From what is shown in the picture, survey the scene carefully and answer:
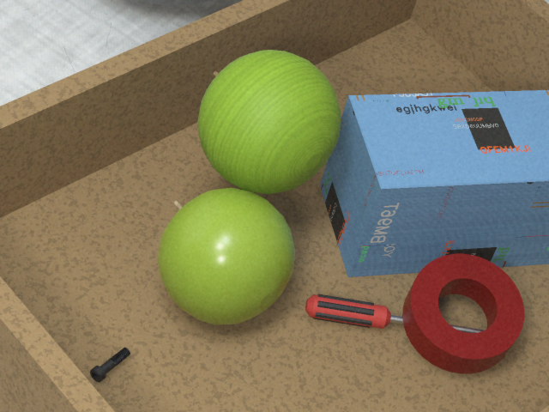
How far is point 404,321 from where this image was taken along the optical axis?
0.753 metres

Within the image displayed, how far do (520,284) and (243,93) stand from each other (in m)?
0.211

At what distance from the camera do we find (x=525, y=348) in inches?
30.31

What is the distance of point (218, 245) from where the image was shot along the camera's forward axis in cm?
69.2

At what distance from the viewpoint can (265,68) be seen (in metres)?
0.699

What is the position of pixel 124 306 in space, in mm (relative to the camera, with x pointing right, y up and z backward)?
(-78, -52, -737)

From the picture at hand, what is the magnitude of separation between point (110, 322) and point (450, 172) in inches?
7.58

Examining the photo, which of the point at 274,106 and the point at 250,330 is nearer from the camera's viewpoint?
the point at 274,106

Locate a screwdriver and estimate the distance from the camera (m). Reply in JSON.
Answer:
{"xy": [357, 312], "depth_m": 0.749}

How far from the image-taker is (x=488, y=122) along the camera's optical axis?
0.768m

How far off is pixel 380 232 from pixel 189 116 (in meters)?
0.143

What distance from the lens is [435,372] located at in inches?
29.43

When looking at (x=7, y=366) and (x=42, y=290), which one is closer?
(x=7, y=366)

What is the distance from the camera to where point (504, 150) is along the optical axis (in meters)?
0.757

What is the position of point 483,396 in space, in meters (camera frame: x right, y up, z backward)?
(0.110, -0.100, -0.743)

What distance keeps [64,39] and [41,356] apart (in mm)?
293

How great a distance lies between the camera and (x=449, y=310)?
30.59 inches

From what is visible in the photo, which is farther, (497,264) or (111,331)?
(497,264)
